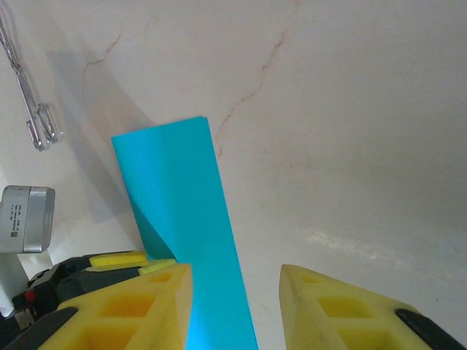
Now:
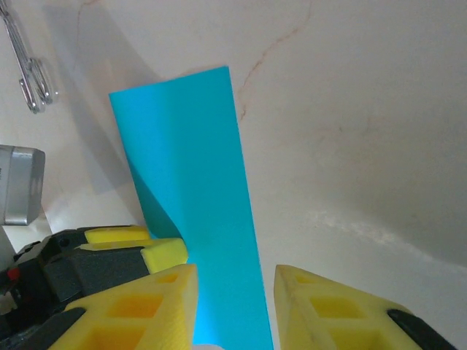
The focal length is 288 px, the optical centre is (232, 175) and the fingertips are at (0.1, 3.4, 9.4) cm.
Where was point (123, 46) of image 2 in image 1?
[122, 97]
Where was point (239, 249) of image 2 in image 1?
[225, 265]
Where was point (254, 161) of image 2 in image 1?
[231, 191]
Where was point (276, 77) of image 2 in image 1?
[242, 126]
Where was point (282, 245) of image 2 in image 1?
[259, 259]
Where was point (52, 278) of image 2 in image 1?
[64, 297]
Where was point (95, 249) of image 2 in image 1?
[99, 270]
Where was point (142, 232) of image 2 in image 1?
[140, 256]
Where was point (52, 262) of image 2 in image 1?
[62, 283]
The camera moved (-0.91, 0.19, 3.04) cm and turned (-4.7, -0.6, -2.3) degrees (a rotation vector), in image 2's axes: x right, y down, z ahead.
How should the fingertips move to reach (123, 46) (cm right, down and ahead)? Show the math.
Same point in image 1: (122, 97)
Lens distortion: small
With the camera's turn undone = (122, 97) rotated by (4.7, 0.6, 2.3) degrees = (126, 67)
Disparity in y = 67 - 46 = 21 px
Pixels from centre = 67 - 175 = -108 px
Depth = (focal length × move down - pixels from centre × move ahead) / disparity = (288 × 0.19 - (-108) × 3.04) / 21 = (54.72 - (-328.32)) / 21 = 383.04 / 21 = 18.2 cm
Right of the camera = (x - centre x) × depth / focal length = (123 - 232) × 18.2 / 288 = -6.9 cm
Down from the camera = (y - centre y) × depth / focal length = (46 - 175) × 18.2 / 288 = -8.2 cm
Offset = (right, down, depth) - fingertips = (-6.9, -8.2, 18.2) - (0.1, 3.4, 9.4) = (-7.0, -11.6, 8.8) cm
If I closed now, would that point be between the fingertips? no
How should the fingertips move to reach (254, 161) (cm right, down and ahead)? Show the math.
Same point in image 1: (231, 191)
Lens distortion: small
With the camera's turn undone = (231, 191) rotated by (4.7, 0.6, 2.3) degrees = (234, 167)
Disparity in x = 234 - 254 = -20 px
Pixels from centre = 234 - 232 = 2 px
Depth = (focal length × move right - pixels from centre × move ahead) / disparity = (288 × (-0.91) - 2 × 3.04) / (-20) = (-262.08 - 6.08) / (-20) = -268.16 / (-20) = 13.4 cm
Right of the camera = (x - centre x) × depth / focal length = (254 - 232) × 13.4 / 288 = 1.0 cm
Down from the camera = (y - centre y) × depth / focal length = (161 - 175) × 13.4 / 288 = -0.7 cm
Offset = (right, down, depth) - fingertips = (1.0, -0.7, 13.4) - (0.1, 3.4, 9.4) = (0.9, -4.1, 4.0) cm
If I closed now, would that point be between the fingertips? no
